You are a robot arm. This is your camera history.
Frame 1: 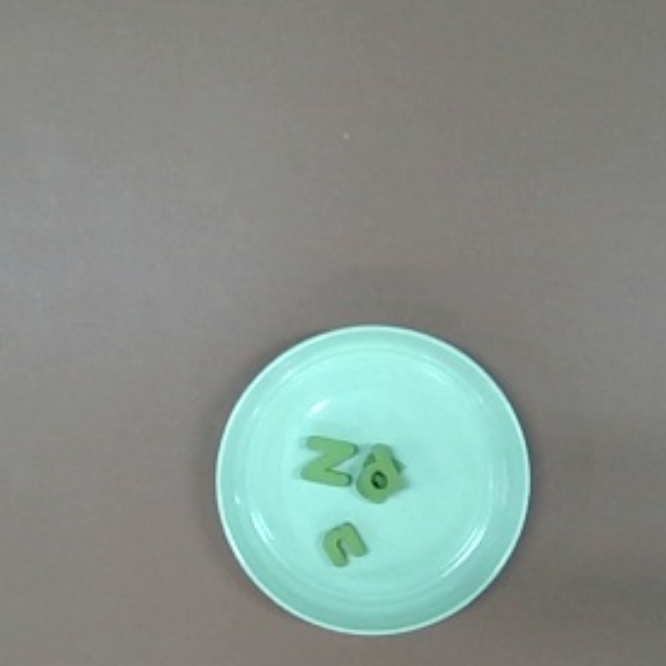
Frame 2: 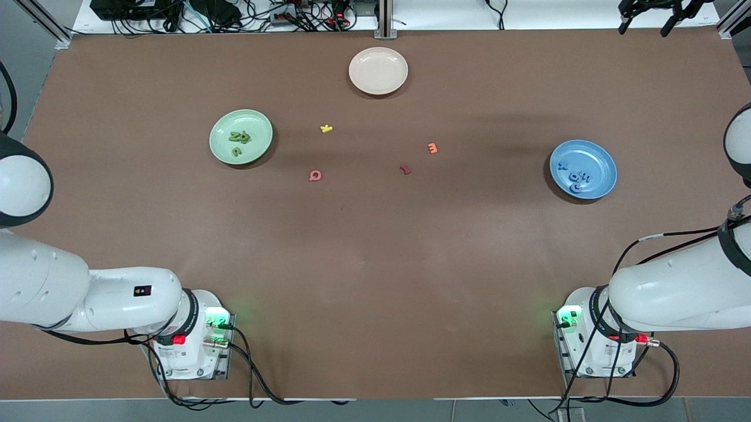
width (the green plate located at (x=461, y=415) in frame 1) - 7.9in
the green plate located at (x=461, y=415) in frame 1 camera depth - 24.1in
